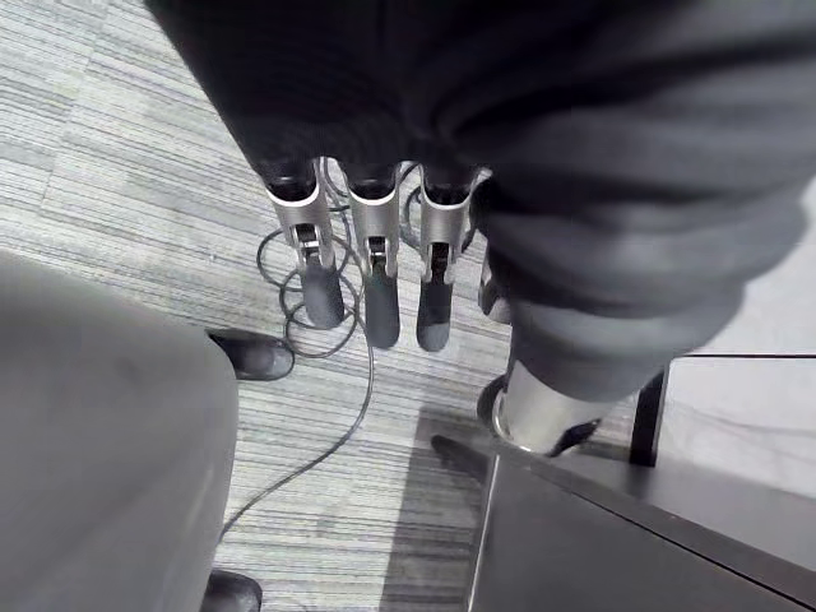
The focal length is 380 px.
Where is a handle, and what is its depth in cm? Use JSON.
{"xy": [380, 286], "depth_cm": 15.2}
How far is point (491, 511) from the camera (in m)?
0.412
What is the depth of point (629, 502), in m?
0.269
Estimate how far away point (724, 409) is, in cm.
61.7
